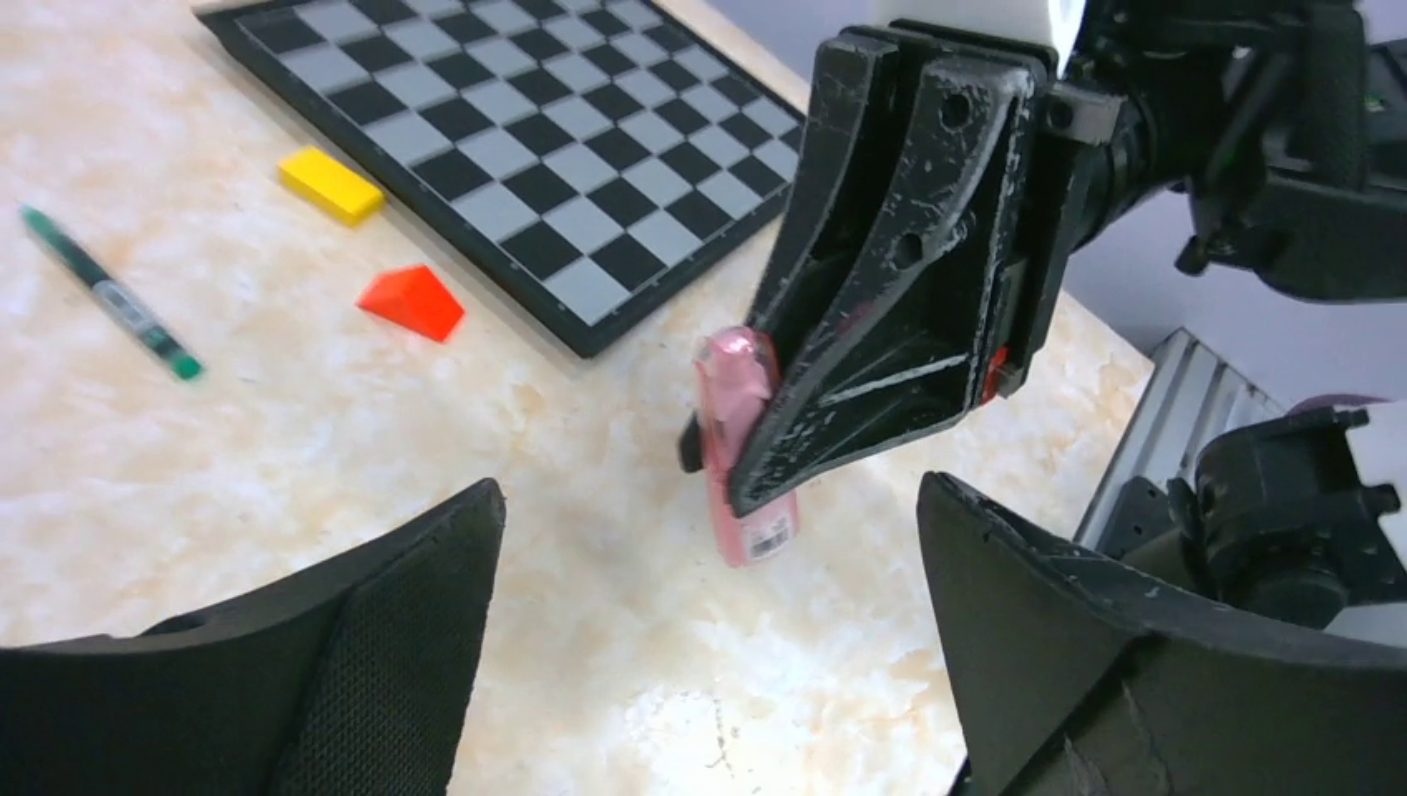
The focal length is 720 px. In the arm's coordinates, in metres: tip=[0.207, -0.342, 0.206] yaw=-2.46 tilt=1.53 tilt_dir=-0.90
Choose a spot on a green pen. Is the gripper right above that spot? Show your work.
Green pen: at (115, 297)
Going straight down, the gripper lands at: (568, 717)
Offset right in the picture ≈ -0.226 m
Offset up in the picture ≈ 0.154 m
Picture right, in the arm's axes = (cos(yaw), sin(yaw)) = (cos(-2.46), sin(-2.46)) = (-0.777, -0.630)
Picture up, in the arm's axes = (-sin(yaw), cos(yaw)) = (0.630, -0.777)
Move = offset right × picture right + offset up × picture up = -0.226 × (-0.777, -0.630) + 0.154 × (0.630, -0.777) = (0.273, 0.023) m
New position = tip + move = (0.207, -0.342) + (0.273, 0.023) = (0.480, -0.319) m
Distance to move = √(0.273² + 0.023²) = 0.274 m
Lined up (within 0.02 m)? 0.274 ≥ 0.02, so no
